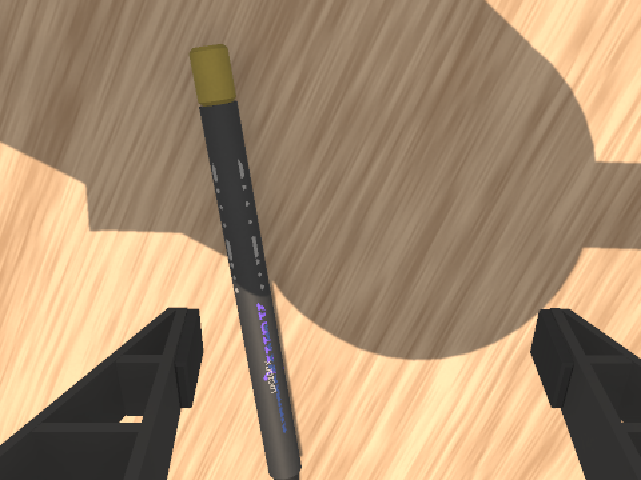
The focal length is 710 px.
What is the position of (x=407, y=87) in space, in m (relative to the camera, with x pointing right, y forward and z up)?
(0.021, 0.172, 0.037)

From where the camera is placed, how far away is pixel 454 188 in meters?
0.178

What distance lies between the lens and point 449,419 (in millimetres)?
195

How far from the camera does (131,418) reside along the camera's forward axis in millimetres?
200

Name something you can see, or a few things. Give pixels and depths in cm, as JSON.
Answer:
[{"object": "pen", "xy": [246, 256], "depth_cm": 17.6}]

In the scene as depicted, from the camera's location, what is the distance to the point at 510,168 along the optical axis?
176 mm

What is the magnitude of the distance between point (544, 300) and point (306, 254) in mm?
63

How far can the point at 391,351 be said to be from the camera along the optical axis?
19.1 cm

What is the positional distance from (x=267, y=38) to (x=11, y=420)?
0.129 m

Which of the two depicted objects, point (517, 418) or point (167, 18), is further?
point (517, 418)

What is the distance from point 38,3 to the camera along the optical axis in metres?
0.171

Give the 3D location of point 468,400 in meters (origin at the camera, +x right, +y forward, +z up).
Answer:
(0.040, 0.193, -0.044)

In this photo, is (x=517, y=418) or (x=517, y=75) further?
(x=517, y=418)

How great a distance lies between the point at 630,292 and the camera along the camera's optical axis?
0.599 ft

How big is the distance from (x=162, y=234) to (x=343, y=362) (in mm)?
59

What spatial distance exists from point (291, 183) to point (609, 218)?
0.264ft

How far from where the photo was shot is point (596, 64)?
168mm
